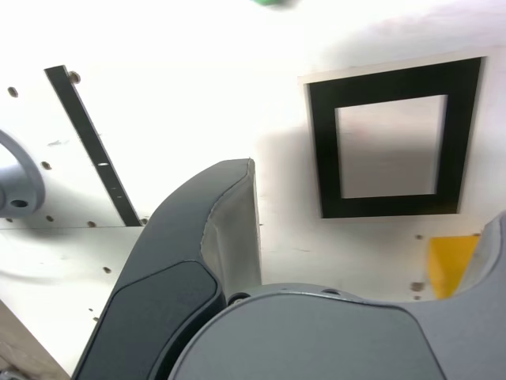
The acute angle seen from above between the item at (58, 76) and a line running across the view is 77 degrees.
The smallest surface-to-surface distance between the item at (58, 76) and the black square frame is 17.1 cm.
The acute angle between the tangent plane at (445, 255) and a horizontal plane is 88 degrees.
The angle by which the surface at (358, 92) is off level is 0 degrees.
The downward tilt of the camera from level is 55 degrees.
